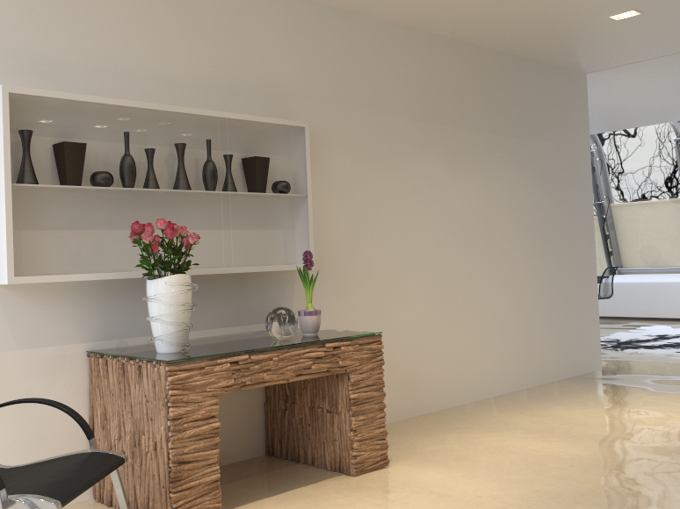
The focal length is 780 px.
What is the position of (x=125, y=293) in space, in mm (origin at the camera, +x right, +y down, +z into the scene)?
(-1145, 208, 4111)

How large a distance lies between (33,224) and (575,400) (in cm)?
433

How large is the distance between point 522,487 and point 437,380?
2.02 m

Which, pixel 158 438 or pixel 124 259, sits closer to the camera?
pixel 158 438

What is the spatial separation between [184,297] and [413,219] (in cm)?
251

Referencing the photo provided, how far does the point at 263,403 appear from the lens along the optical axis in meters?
4.75

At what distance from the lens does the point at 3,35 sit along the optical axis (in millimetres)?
3693

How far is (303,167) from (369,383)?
1.41 meters

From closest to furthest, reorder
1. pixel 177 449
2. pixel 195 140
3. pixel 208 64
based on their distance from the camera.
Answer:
pixel 177 449, pixel 195 140, pixel 208 64

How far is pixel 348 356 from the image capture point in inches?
164

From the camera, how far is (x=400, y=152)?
18.8ft

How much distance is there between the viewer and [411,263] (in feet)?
19.0

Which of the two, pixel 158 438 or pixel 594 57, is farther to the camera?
pixel 594 57

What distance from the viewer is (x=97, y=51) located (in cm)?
404

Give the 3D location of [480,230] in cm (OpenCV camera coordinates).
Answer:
(114, -20, 640)

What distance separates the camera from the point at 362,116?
546 cm

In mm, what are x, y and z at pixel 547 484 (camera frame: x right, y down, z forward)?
(1034, 1150, 3959)

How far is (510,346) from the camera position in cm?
664

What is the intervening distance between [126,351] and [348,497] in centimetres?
131

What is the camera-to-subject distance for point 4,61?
12.1 ft

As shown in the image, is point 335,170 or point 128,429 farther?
point 335,170

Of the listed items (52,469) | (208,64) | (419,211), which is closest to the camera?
(52,469)

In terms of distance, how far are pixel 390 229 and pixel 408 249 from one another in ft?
0.77
